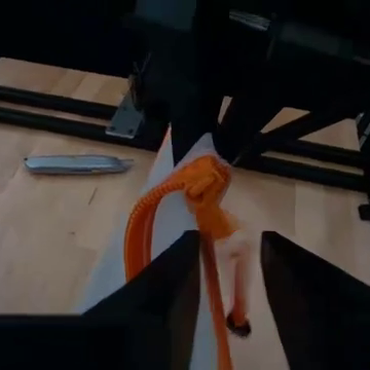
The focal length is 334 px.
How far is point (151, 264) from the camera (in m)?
0.08
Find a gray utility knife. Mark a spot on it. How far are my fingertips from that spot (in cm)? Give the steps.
Where the fingertips would meet: pixel (230, 247), depth ≈ 11.0 cm
Gray utility knife: pixel (77, 162), depth ≈ 50.8 cm
Ahead = object depth - fingertip depth = 50.8 - 11.0 = 39.8 cm
Right of the fingertips ≈ -19.6 cm
Down from the fingertips ≈ -5.9 cm
Straight-line distance = √(ahead² + right² + down²) = √(39.8² + (-19.6)² + (-5.9)²) = 44.8 cm
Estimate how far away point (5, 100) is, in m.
0.59
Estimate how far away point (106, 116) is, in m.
0.58
